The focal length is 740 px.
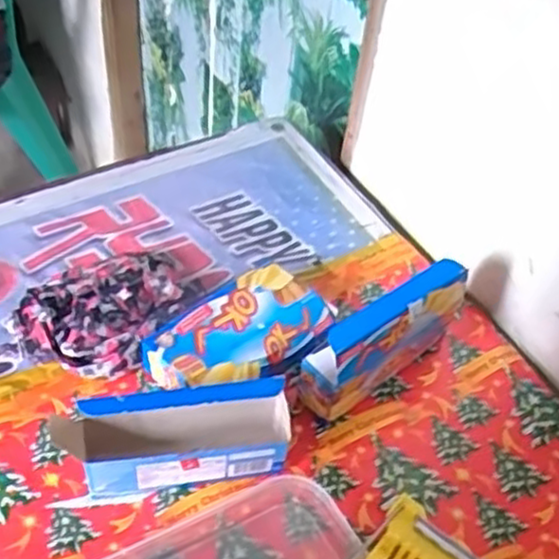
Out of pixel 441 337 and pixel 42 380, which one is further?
pixel 441 337

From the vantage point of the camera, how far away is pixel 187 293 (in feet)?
2.574

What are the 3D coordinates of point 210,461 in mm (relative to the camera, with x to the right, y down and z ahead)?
(-59, 157, 624)

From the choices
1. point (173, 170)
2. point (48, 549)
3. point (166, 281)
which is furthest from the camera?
point (173, 170)

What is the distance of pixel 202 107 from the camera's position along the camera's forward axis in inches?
60.23

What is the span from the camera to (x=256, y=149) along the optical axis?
98.2cm

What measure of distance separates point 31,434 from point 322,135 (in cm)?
67.2

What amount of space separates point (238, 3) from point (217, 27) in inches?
3.14

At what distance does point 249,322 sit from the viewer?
72.7 centimetres

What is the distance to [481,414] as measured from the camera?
0.737 meters

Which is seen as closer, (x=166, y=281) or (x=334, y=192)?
(x=166, y=281)

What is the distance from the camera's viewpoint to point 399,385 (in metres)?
0.752

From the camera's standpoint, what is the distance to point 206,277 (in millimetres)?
828

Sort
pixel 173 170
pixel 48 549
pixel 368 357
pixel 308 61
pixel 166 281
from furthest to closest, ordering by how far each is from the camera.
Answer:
pixel 308 61
pixel 173 170
pixel 166 281
pixel 368 357
pixel 48 549

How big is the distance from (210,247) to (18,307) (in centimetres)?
22.8

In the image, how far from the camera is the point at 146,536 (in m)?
0.616

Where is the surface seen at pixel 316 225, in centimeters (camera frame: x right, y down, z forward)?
(4.5, -6.5, 90.5)

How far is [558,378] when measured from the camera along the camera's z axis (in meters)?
0.773

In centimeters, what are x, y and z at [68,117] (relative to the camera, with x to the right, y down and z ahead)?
(-56.9, -43.7, 200.3)

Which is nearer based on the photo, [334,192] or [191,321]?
[191,321]

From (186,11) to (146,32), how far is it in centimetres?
16.5

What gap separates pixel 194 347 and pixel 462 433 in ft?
0.895

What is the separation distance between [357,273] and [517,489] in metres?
0.293
